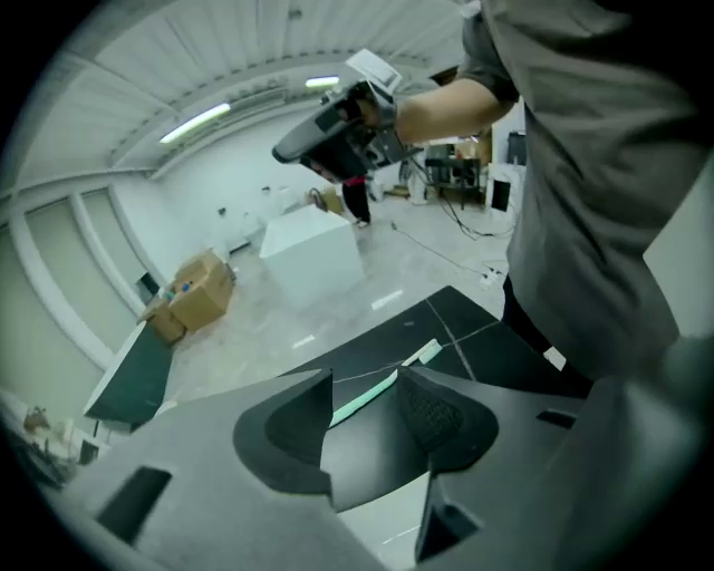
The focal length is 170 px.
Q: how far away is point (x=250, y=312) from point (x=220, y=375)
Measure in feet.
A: It comes to 2.3ft.
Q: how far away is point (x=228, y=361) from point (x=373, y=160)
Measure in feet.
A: It comes to 5.6ft.
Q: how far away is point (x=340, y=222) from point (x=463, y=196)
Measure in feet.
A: It comes to 8.6ft.
